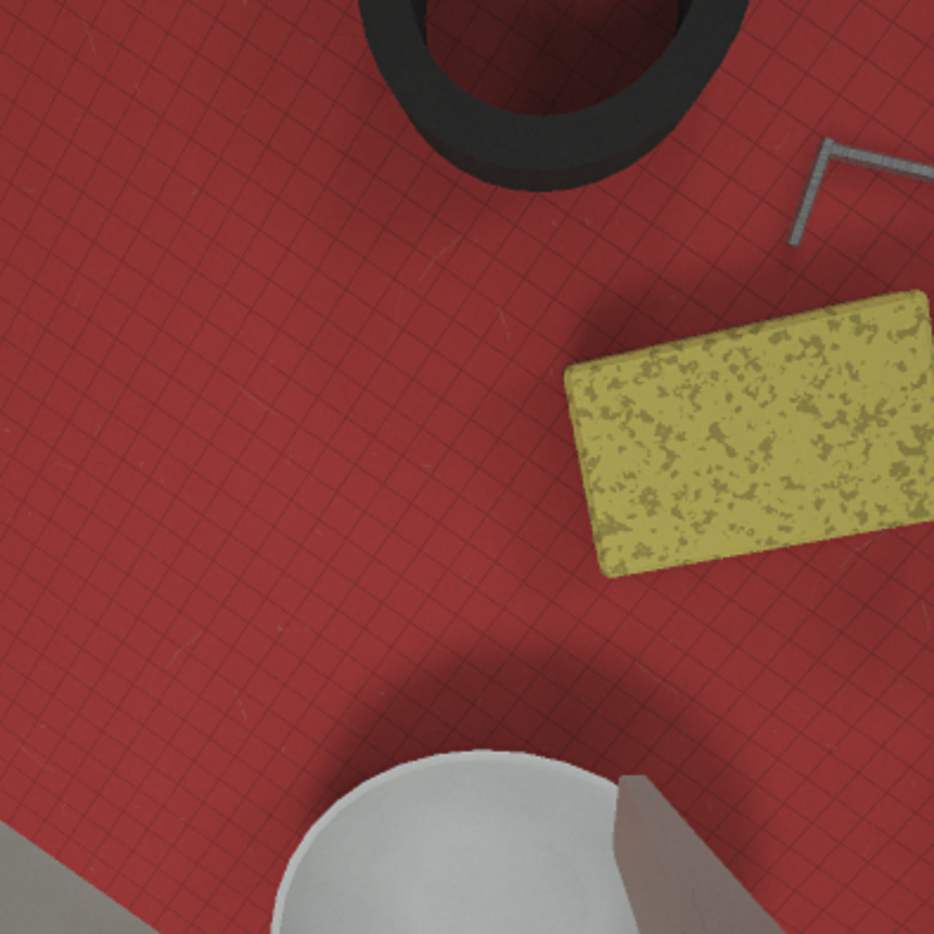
Prompt: how much do i slide the jaws over and up or down so they're lined up on the hex key
(Unit: centimeters) A rough figure will do.
Response: right 18, up 5

Prompt: How much space is there between your fingertips and the sponge at pixel (762, 434) in centimeters? A rough figure will do. Leave out the unit.
Response: 24

Prompt: How far is the roll of tape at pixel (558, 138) from the end effector fingertips in centimeters? A rough figure will do. Leave out the unit.
Response: 23

Prompt: Check which is nearer my gripper tips — the surface at (913, 709) or the surface at (653, 480).
Response: surface at (653, 480)

